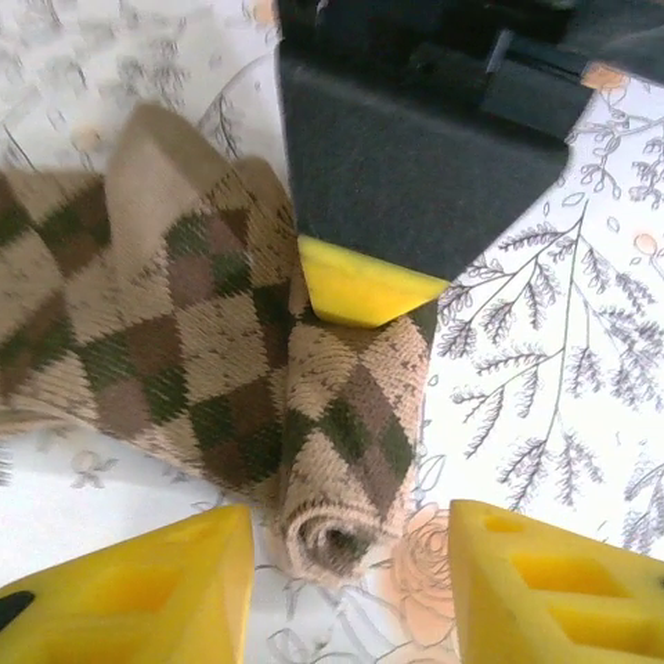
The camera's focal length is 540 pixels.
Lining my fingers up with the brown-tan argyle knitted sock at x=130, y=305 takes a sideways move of 5.3 centimetres left.
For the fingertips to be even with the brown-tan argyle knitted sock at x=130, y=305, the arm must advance 5.4 centimetres.
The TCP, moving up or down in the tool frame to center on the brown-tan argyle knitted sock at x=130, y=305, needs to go 2.0 centimetres up.
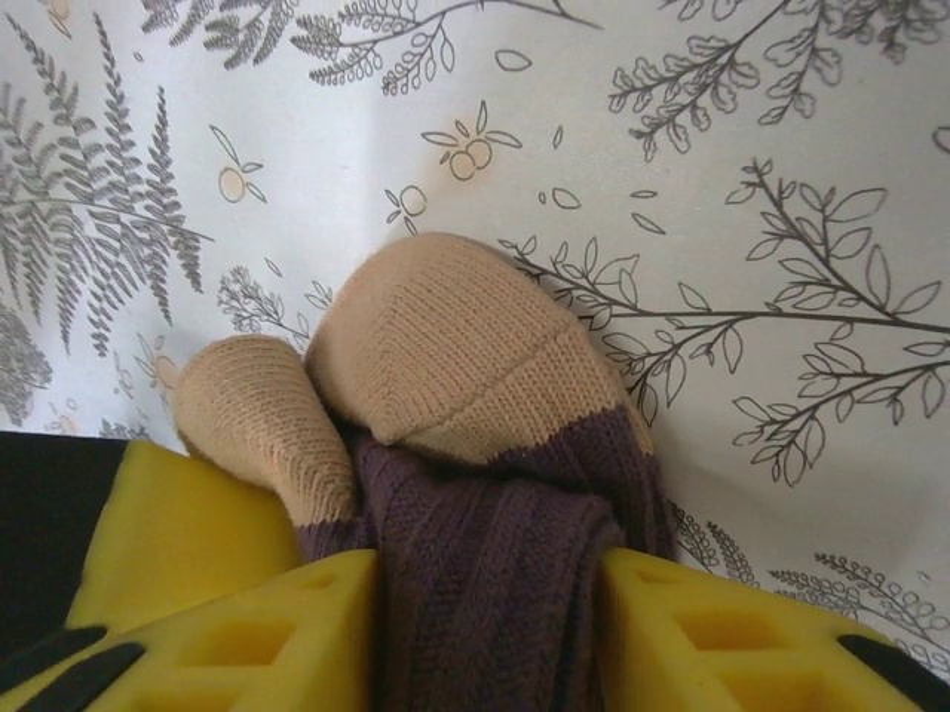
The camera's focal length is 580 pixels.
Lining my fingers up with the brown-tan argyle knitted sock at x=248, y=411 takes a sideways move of 4.2 centimetres left.
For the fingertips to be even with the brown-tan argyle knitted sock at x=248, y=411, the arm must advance 1.9 centimetres.
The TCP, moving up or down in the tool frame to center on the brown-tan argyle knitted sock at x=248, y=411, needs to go 2.0 centimetres up.
